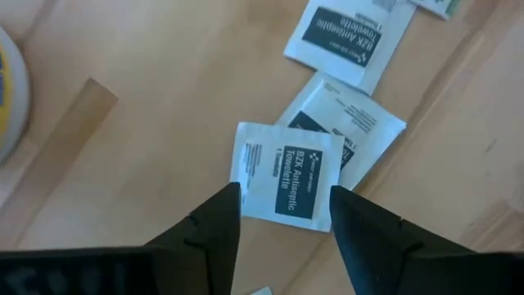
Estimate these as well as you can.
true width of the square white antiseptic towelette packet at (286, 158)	57 mm
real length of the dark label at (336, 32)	37 mm
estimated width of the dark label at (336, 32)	21 mm
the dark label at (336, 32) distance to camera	142 mm
